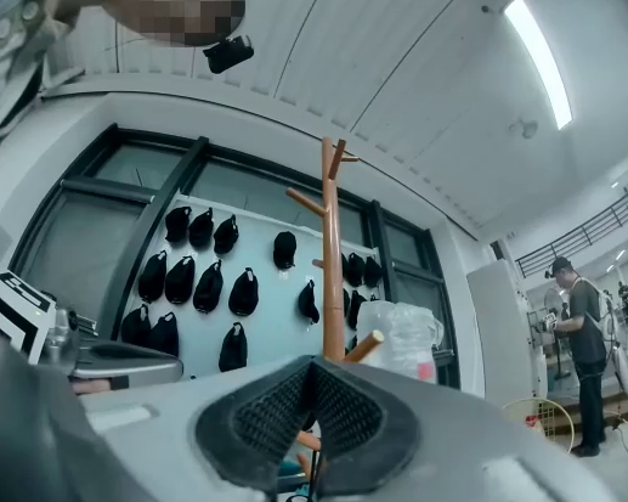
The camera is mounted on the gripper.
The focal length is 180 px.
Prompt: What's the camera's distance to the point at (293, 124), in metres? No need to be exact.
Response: 1.27 metres

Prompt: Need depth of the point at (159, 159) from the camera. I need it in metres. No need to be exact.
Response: 1.16 metres

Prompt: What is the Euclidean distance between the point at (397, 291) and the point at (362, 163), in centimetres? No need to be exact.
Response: 115 centimetres

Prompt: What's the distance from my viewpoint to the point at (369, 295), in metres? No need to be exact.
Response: 1.31 metres

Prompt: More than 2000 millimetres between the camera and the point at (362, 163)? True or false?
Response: False

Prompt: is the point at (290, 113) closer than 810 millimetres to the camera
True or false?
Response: False

